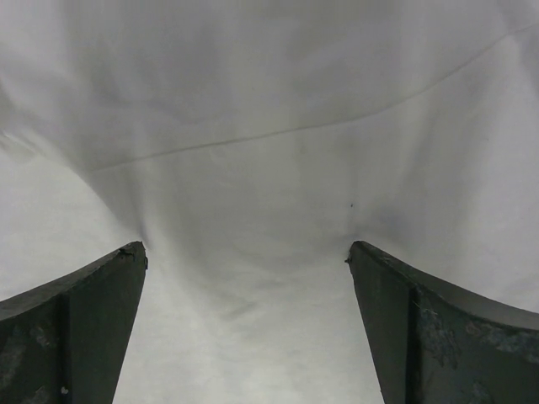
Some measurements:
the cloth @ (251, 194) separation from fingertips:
2.5 centimeters
